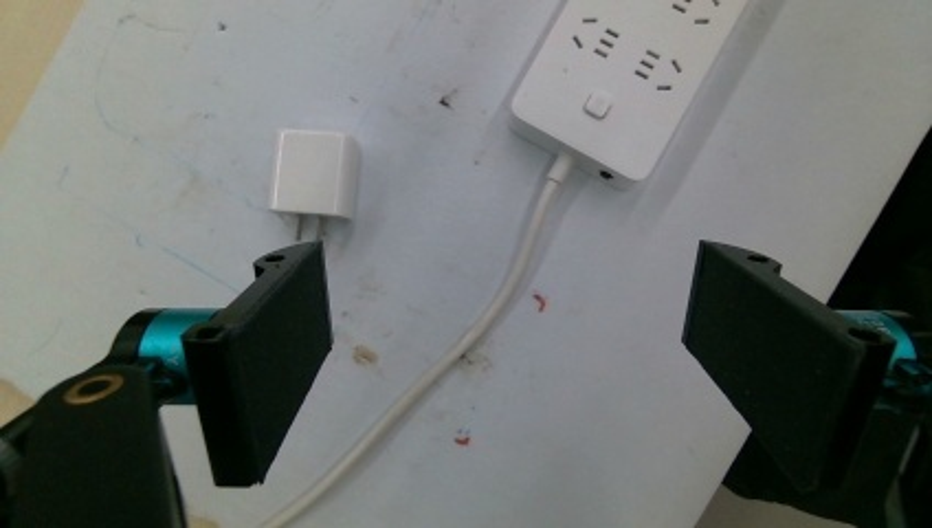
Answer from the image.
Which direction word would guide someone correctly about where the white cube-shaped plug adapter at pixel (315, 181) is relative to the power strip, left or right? left
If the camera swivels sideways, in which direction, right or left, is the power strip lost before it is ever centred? left
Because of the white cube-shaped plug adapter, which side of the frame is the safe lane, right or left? right
